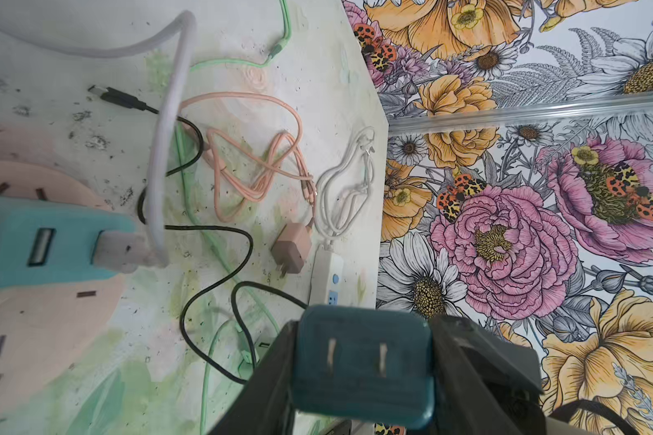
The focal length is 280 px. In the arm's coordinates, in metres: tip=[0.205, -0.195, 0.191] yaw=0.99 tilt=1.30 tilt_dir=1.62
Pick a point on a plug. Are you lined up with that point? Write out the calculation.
Plug: at (363, 365)
Going straight down, the gripper lands at: (76, 302)
Gap right in the image ≈ -0.017 m, after correcting for the viewing angle (in raw pixels, the point is right of the landing spot)
Gap up in the image ≈ 0.001 m
Image right, in the arm's axes = (cos(yaw), sin(yaw)) = (cos(0.99), sin(0.99)) = (0.549, 0.836)
Image up, in the arm's axes = (-sin(yaw), cos(yaw)) = (-0.836, 0.549)
Move = gap right × image right + gap up × image up = -0.017 × (0.549, 0.836) + 0.001 × (-0.836, 0.549) = (-0.010, -0.014) m
Goal = tip + move = (0.205, -0.195) + (-0.010, -0.014) = (0.195, -0.209) m
Distance to move = √((-0.010)² + (-0.014)²) = 0.017 m
Lined up (within 0.02 m)? 0.017 < 0.02, so yes
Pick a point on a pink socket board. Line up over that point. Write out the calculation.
Pink socket board: at (40, 327)
Going straight down, the gripper lands at: (76, 302)
Gap right in the image ≈ -0.012 m
Gap up in the image ≈ -0.008 m
Image right, in the arm's axes = (cos(yaw), sin(yaw)) = (cos(0.99), sin(0.99)) = (0.549, 0.836)
Image up, in the arm's axes = (-sin(yaw), cos(yaw)) = (-0.836, 0.549)
Move = gap right × image right + gap up × image up = -0.012 × (0.549, 0.836) + (-0.008) × (-0.836, 0.549) = (0.000, -0.014) m
Goal = tip + move = (0.205, -0.195) + (0.000, -0.014) = (0.205, -0.209) m
Distance to move = √(0.000² + (-0.014)²) = 0.014 m
Lined up before the move (within 0.02 m)? 0.014 < 0.02, so yes
